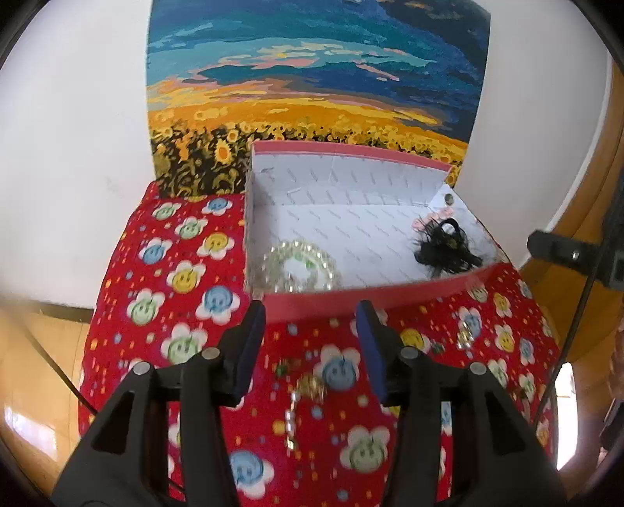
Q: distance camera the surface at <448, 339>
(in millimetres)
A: 195 mm
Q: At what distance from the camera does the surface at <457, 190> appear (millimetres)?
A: 438 mm
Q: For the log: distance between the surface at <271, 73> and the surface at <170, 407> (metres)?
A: 0.342 m
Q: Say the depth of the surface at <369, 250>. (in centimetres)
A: 26.1 cm
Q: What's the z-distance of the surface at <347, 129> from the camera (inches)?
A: 11.2 in
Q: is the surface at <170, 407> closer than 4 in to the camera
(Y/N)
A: N
